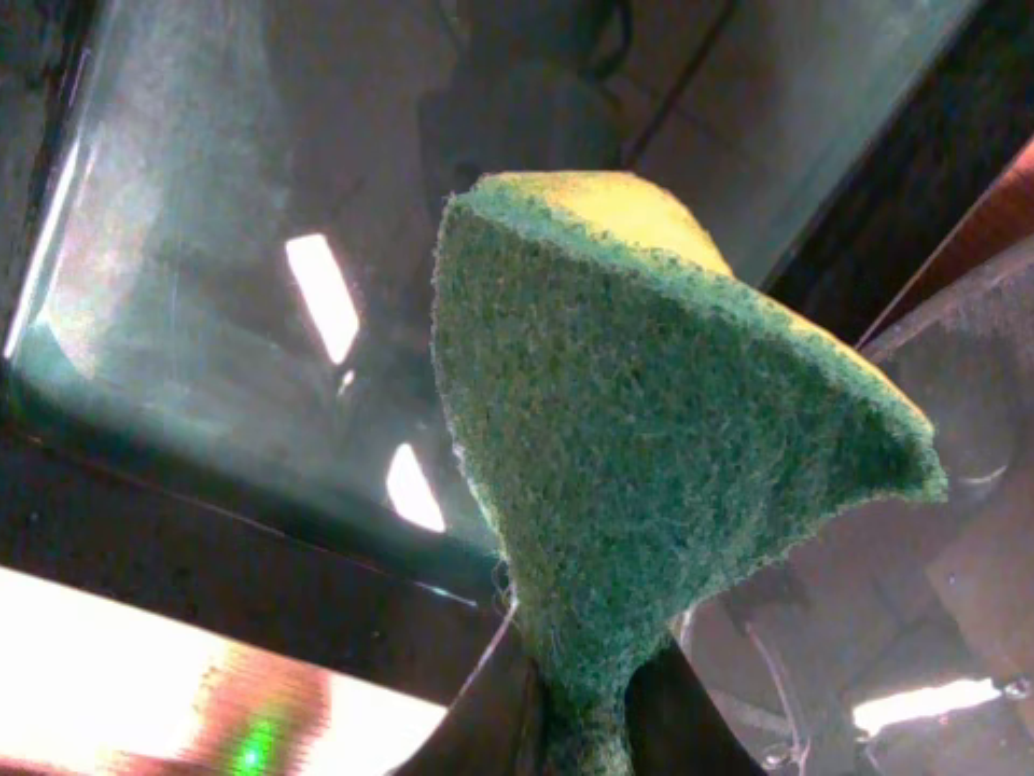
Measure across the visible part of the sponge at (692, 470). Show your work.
Actual span ≈ 4.9 cm
Edge pixels: (466, 476), (940, 465)
Span in the image = √((940 - 466)² + (476 - 465)²) = 474 px
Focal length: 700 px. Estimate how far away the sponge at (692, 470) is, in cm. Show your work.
Distance = focal length × actual span / span in the image = 700 × 4.9 / 474 = 7.2 cm
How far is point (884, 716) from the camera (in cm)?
29.5
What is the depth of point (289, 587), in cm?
20.8
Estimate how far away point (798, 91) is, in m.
0.173
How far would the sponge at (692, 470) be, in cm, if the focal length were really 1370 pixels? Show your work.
Distance = focal length × actual span / span in the image = 1370 × 4.9 / 474 = 14.2 cm
